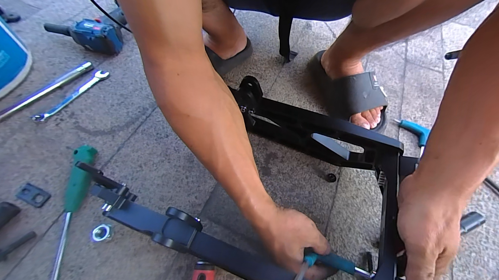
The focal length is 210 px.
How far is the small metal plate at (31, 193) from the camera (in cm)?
35.9
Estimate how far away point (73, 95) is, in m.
0.465
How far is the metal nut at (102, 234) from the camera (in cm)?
33.3
